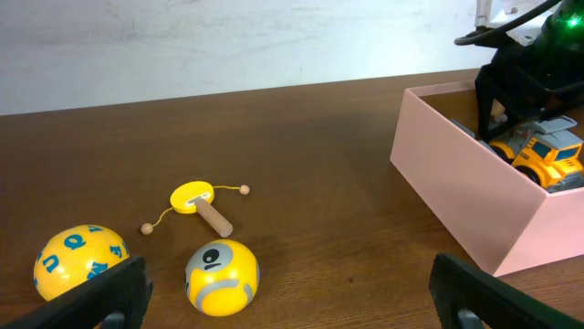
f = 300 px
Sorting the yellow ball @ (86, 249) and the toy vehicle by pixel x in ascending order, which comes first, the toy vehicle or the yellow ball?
the yellow ball
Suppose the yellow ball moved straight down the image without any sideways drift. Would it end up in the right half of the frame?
no
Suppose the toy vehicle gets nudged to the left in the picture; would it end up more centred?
yes
